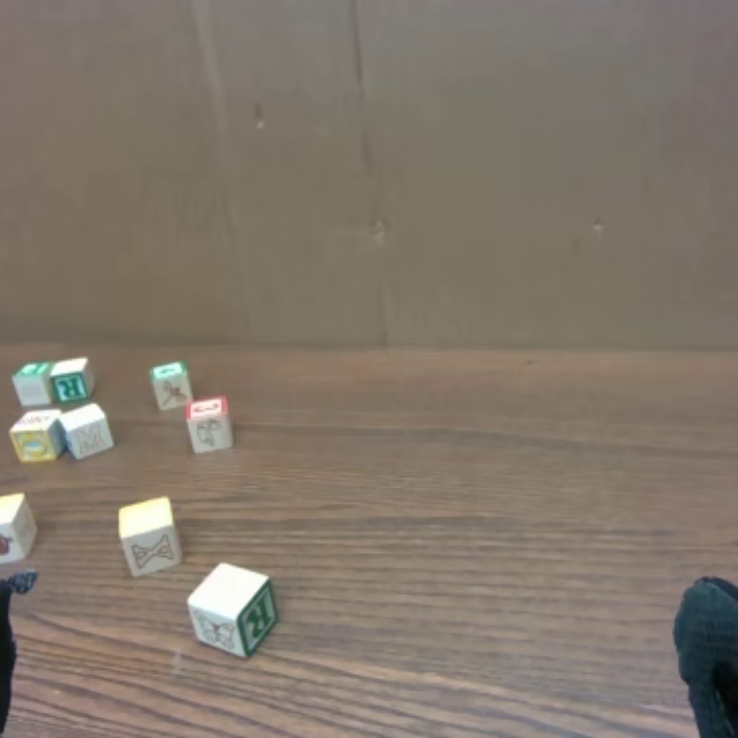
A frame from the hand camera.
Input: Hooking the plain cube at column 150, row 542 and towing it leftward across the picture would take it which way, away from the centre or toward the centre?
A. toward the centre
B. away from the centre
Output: B
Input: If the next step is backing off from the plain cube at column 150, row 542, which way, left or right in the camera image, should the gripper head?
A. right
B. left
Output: A
